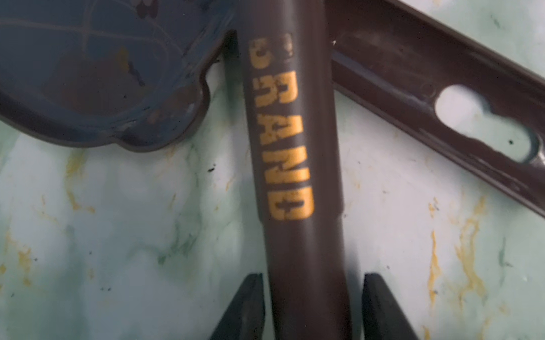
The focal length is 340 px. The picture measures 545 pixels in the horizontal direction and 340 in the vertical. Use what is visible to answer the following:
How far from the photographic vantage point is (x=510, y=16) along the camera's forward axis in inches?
3.49

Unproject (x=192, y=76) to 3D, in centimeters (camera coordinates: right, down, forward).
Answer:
(-2.5, -2.9, 10.9)

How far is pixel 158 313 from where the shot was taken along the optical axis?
0.131 m

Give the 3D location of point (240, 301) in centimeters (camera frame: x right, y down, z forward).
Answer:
(-0.7, 2.7, 8.7)

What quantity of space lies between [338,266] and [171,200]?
2.66 inches

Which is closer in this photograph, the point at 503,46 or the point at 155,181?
the point at 503,46

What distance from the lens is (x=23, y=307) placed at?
148 millimetres

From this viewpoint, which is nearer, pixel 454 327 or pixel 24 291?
pixel 454 327

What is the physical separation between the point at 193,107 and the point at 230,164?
23 millimetres

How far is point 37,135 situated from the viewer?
121 millimetres

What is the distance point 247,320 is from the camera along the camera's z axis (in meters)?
0.085

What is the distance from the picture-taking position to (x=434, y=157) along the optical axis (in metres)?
0.100

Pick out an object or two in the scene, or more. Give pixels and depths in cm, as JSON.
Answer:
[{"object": "small brush", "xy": [287, 111], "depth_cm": 7.6}]

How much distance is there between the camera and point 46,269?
0.145 m

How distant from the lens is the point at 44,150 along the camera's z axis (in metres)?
0.143

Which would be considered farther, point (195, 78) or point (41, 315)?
point (41, 315)

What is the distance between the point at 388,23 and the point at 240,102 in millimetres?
55

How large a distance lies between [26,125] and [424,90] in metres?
0.132
